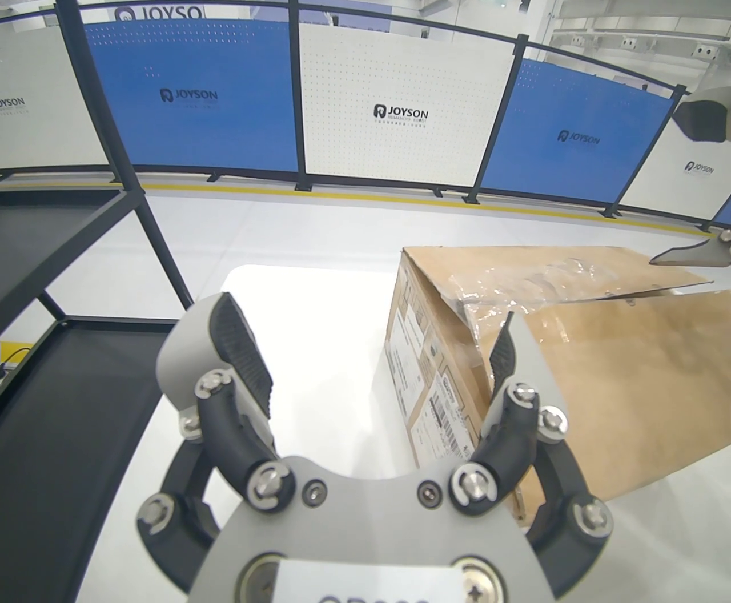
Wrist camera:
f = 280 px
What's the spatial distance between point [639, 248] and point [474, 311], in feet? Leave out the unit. 10.0
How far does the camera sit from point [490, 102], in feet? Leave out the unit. 6.4
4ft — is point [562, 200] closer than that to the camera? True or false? false
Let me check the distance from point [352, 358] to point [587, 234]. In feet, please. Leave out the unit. 8.9
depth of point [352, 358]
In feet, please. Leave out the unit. 1.2
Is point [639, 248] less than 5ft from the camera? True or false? false
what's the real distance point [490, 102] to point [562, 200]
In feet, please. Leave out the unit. 4.0
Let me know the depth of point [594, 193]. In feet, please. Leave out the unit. 8.2
